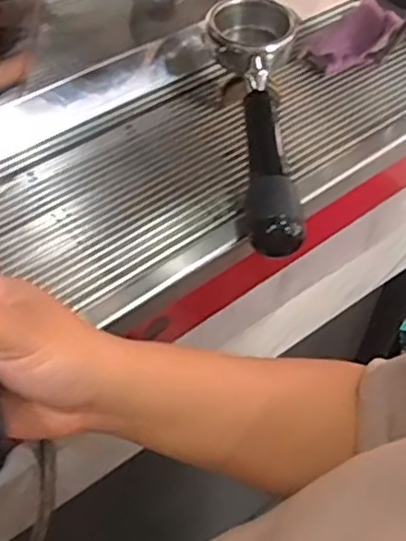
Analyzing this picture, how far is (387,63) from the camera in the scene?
578 mm

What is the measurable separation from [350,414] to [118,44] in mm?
397

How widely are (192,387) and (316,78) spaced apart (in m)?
0.318

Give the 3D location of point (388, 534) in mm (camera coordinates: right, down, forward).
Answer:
(78, 111, 278)

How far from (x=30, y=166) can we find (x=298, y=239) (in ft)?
0.692

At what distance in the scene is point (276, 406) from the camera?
387mm

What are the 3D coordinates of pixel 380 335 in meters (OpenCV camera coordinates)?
(0.311, 0.113, 1.143)

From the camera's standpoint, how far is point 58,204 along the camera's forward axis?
49.9cm

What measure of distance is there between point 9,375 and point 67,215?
0.201 meters

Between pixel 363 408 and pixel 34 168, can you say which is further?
pixel 34 168

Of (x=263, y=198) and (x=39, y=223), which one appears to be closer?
(x=263, y=198)

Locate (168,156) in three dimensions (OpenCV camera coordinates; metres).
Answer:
(-0.027, -0.091, 0.523)

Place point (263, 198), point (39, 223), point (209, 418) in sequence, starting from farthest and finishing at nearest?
point (39, 223)
point (263, 198)
point (209, 418)

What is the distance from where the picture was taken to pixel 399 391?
0.389 meters

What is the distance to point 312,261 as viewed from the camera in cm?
63.5

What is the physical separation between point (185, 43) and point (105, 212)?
19.3cm

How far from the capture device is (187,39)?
58.7 cm

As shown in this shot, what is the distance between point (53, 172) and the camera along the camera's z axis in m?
0.503

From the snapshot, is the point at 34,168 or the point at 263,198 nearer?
the point at 263,198

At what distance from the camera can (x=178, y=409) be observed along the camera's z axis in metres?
0.366

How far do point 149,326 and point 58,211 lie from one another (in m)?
0.115

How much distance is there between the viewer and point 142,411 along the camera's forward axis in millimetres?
358

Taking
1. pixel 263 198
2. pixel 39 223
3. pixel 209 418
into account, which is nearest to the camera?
pixel 209 418
